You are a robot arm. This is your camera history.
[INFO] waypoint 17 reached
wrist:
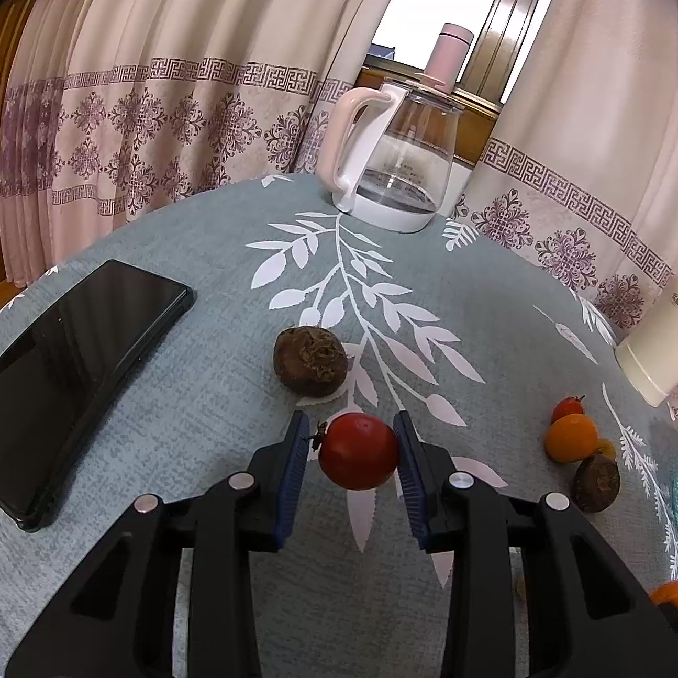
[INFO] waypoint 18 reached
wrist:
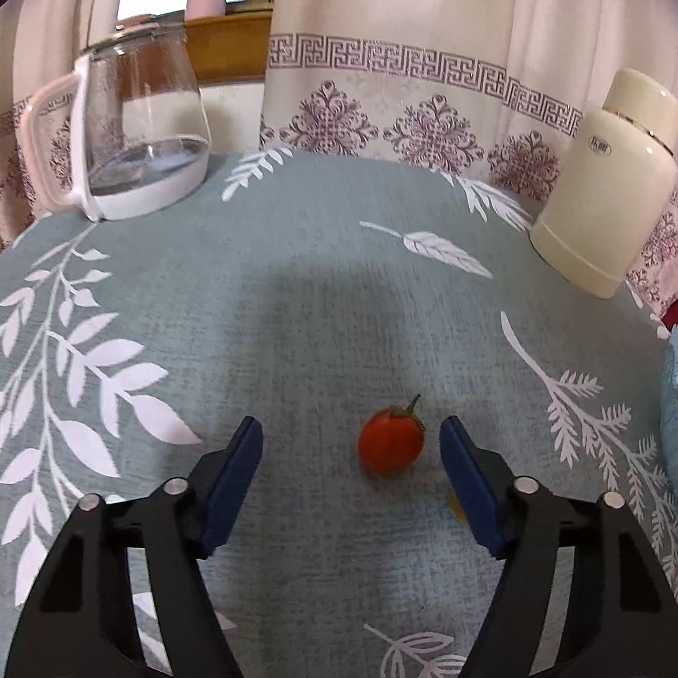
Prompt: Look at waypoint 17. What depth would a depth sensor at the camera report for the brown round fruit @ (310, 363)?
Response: It's about 0.159 m away.

